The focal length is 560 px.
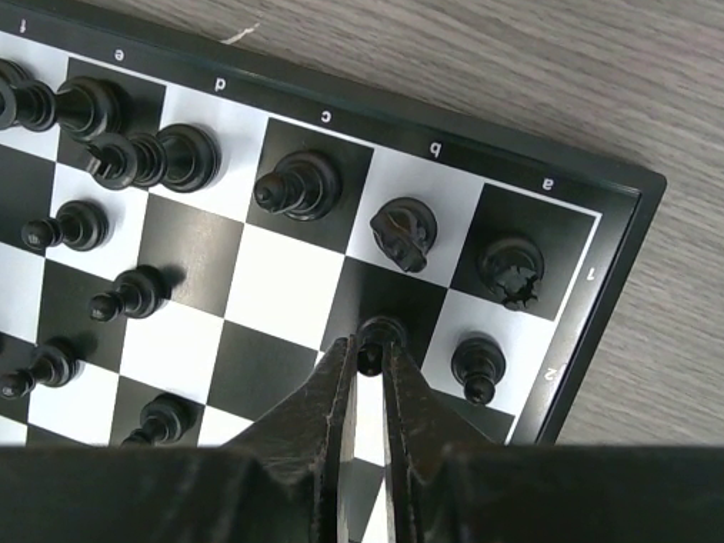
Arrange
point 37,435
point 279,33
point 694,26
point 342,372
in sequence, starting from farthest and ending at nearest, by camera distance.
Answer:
point 37,435 > point 279,33 > point 694,26 > point 342,372

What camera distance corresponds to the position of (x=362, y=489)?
0.587 ft

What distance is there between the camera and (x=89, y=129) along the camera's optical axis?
15.9cm

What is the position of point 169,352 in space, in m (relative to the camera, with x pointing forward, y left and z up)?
(0.180, 0.062, -0.026)

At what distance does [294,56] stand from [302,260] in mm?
61

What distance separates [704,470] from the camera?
0.105 feet

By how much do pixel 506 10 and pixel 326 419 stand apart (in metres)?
0.124

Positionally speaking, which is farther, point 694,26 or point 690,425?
point 690,425

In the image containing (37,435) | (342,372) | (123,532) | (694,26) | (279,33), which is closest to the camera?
(123,532)

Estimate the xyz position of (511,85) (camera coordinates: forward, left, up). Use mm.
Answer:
(159, -43, 53)

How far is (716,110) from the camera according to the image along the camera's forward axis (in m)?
0.150

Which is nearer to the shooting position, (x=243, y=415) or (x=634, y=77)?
(x=634, y=77)

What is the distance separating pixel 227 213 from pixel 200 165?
0.017m

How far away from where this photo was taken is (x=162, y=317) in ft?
0.584

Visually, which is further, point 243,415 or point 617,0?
point 243,415

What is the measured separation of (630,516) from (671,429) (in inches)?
6.61

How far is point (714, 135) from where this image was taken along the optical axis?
0.151 m

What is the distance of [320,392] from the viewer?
106 mm

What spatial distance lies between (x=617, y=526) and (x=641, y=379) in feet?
0.522

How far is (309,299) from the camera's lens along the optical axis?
0.167 m

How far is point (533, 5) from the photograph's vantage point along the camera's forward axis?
153 mm

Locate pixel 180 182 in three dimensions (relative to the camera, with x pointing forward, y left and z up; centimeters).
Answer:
(15.7, 5.0, 2.5)

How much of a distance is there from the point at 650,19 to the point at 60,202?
17.9cm
